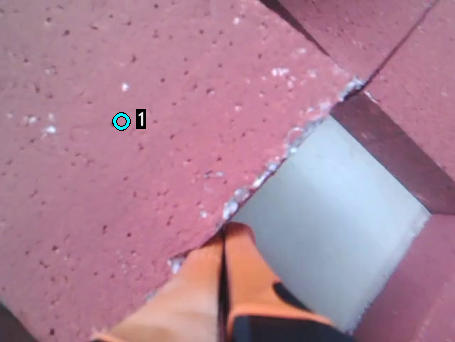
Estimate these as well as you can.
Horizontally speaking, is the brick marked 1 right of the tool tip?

nope

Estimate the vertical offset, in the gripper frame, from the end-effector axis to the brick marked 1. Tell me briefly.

1.8 inches up in the wrist view.

